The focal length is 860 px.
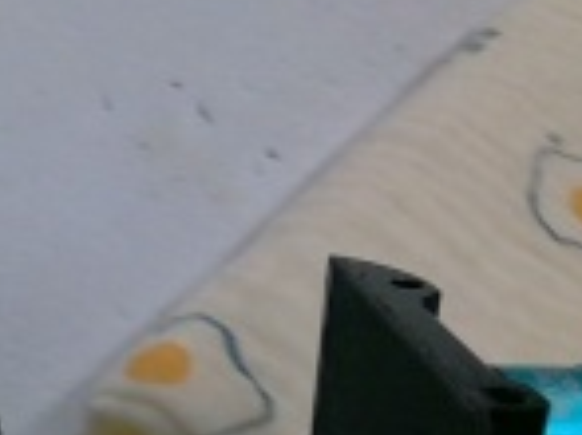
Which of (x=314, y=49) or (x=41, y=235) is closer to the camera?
(x=41, y=235)

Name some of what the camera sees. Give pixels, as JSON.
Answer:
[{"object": "cloth", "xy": [504, 266]}]

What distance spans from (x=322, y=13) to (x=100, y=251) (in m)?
0.094

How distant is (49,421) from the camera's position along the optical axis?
0.434ft

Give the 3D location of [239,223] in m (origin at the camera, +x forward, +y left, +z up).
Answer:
(0.172, 0.010, -0.001)

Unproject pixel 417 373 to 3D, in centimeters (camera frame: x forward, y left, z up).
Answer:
(8.2, -1.1, -1.4)

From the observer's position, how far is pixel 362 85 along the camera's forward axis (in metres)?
0.209

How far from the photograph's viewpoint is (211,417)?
0.115 meters

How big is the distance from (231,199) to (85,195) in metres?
0.030

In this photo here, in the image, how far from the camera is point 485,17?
0.243m

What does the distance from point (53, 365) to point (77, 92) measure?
6.4 cm

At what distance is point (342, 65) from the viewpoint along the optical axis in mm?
211

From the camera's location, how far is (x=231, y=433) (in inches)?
4.54

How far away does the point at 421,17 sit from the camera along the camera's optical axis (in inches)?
9.20

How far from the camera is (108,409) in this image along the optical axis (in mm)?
121

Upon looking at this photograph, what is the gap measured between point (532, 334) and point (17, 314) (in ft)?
0.283
